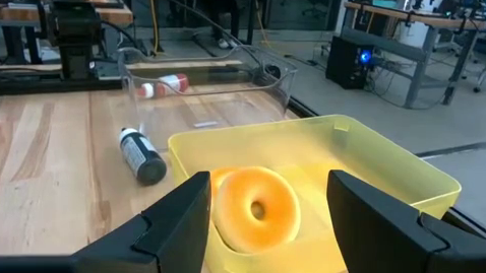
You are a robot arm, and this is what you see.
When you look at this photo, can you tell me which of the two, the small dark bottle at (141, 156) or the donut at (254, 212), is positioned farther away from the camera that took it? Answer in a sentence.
The small dark bottle is the farther one.
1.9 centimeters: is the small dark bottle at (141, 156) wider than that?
yes
